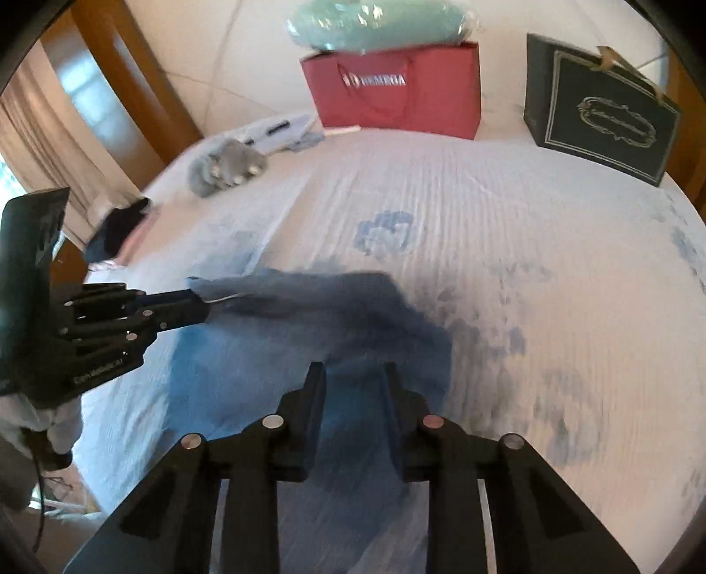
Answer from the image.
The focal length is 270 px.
Quick one: the point at [175, 215] nearer the lens than the point at [434, 280]?
no
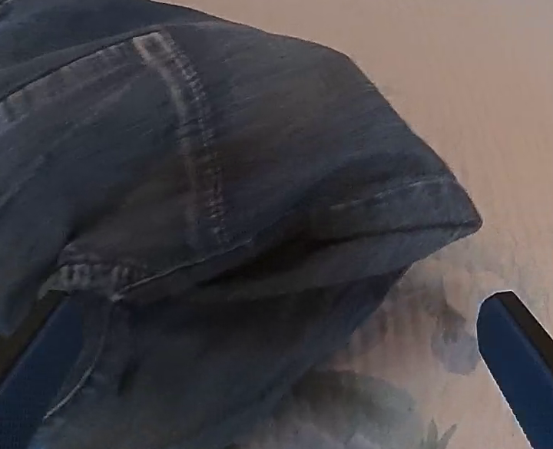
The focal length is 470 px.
Quick one: the point at [283, 55] nearer the lens than the point at [11, 47]?
no
